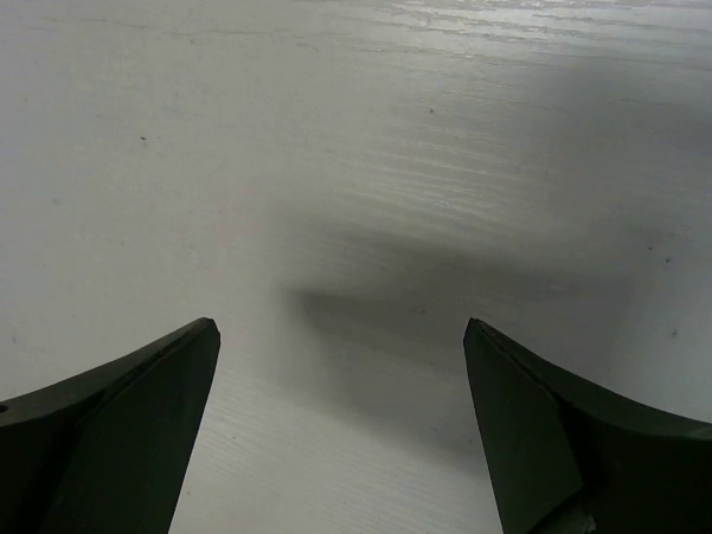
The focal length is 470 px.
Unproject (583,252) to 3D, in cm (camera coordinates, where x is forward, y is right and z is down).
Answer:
(13.6, 6.7, -0.4)

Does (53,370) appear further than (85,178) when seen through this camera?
Yes

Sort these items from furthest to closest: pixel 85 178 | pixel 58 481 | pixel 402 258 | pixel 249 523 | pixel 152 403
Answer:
1. pixel 249 523
2. pixel 85 178
3. pixel 402 258
4. pixel 152 403
5. pixel 58 481

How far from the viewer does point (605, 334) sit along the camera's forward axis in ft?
0.464

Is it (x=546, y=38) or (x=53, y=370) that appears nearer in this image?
(x=546, y=38)

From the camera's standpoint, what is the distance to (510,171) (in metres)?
0.135

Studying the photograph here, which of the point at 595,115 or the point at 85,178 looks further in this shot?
the point at 85,178

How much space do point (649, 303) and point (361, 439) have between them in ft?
0.408

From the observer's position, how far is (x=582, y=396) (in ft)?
0.277

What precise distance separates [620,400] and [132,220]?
19.6 cm

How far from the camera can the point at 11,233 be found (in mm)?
244

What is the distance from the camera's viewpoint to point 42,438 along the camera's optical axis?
6.7 centimetres

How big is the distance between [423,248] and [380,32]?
67 millimetres

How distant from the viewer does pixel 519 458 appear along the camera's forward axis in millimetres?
99

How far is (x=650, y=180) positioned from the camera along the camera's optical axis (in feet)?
0.400

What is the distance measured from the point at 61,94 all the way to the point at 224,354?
0.426 feet

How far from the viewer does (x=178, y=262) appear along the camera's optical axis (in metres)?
0.203

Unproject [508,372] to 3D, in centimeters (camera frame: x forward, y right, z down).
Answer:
(10.6, 3.5, 2.4)

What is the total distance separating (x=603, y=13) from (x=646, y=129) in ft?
0.101

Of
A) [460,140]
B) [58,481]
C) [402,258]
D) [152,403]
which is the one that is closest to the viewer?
[58,481]

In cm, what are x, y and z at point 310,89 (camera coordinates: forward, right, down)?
(15.0, -1.4, -5.7)

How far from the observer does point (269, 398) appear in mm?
212
